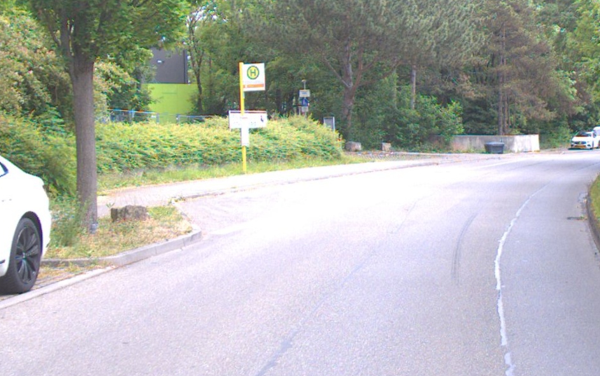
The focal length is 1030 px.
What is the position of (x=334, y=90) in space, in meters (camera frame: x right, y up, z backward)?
(2.18, 5.78, -64.37)

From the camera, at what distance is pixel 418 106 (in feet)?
239

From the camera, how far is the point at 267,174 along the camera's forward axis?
32.6m

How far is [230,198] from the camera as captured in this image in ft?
77.3

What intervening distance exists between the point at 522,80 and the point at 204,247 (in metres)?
57.3

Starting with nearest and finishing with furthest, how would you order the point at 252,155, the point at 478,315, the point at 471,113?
1. the point at 478,315
2. the point at 252,155
3. the point at 471,113

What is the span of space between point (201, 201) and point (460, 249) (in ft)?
32.2

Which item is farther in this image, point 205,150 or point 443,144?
point 443,144

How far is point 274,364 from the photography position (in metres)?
7.09

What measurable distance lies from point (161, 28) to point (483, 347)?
7.43 m

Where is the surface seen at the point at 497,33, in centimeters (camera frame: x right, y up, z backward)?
(1369, 1022, -7007)

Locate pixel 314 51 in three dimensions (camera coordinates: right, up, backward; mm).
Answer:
(894, 7897, -62829)

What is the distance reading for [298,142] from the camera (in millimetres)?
40772

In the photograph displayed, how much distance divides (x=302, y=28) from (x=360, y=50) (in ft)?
18.2

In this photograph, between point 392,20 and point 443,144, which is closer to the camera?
point 392,20

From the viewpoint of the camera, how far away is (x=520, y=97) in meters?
68.1

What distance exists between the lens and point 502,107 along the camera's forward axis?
2783 inches

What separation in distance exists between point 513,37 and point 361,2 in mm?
20522

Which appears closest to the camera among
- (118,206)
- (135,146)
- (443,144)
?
(118,206)

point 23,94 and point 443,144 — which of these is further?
point 443,144

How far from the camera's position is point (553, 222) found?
17676 millimetres

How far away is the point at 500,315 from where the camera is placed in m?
8.89

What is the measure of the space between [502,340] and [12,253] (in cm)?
437
